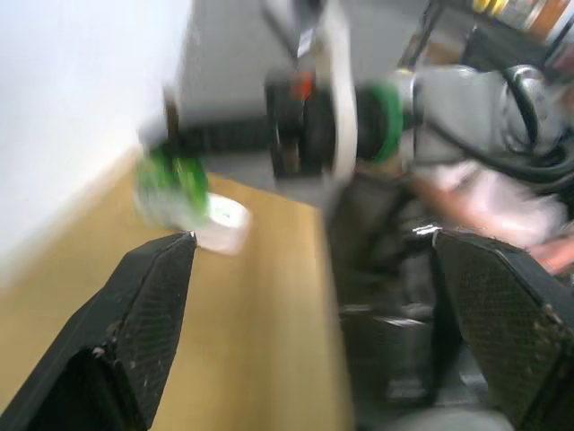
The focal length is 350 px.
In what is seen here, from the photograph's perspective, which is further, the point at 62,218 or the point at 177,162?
the point at 62,218

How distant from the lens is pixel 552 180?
0.671ft

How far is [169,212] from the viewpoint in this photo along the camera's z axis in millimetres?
214

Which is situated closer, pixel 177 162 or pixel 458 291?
pixel 458 291

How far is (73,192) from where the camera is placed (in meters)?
0.388

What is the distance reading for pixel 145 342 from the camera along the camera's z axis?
0.220ft

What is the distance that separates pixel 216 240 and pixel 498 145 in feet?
0.965

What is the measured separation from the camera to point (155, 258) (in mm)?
76

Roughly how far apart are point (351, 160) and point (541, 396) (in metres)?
0.140

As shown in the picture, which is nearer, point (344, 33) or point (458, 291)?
point (458, 291)

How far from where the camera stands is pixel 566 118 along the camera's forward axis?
206 millimetres

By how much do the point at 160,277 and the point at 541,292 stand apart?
0.246 ft

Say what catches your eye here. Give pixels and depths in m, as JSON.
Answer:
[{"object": "mosquito repellent heater", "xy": [220, 224], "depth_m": 0.399}]

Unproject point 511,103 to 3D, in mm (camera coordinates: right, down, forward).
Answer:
(135, -66, 206)

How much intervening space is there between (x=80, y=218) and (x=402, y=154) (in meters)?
0.344

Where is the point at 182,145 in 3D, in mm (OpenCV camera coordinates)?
(-55, -38, 193)

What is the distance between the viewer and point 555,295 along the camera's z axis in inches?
2.50

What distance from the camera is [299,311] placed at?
0.372 meters
